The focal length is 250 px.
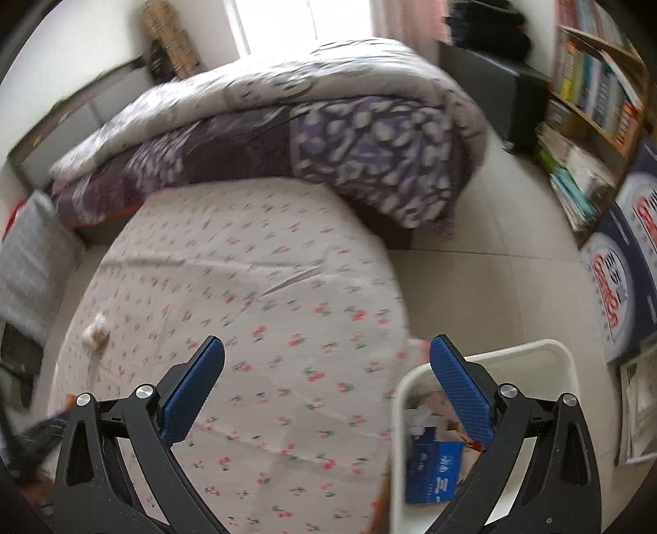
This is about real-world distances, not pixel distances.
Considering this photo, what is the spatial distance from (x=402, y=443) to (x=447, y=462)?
0.190m

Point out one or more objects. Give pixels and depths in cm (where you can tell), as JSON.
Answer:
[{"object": "crumpled white tissue", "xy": [96, 333]}, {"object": "blue carton", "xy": [435, 472], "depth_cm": 25.6}, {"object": "white bin", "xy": [529, 353], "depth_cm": 20.1}, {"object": "bookshelf", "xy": [595, 95]}, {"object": "pale tiled floor", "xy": [513, 229], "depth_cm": 59.3}, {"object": "grey pillow", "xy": [29, 263]}]

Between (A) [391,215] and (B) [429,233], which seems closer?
(A) [391,215]

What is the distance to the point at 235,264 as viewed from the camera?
0.315m

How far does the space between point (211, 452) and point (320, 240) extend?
0.283 meters

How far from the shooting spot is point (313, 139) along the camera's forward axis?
1.265 ft

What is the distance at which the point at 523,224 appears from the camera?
0.597 meters

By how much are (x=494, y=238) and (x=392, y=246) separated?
30.3 cm

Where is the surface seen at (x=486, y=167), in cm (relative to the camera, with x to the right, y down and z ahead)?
(59.6, -38.2, 76.5)

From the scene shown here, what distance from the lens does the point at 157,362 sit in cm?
25.5

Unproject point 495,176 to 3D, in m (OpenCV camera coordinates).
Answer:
(0.609, -0.338, 0.732)

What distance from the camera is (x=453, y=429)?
0.306m

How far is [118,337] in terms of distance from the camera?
0.930ft

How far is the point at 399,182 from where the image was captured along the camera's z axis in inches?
14.59

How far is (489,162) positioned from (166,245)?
41.91 inches

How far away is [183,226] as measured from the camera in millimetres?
378

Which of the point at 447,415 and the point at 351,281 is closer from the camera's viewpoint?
the point at 351,281
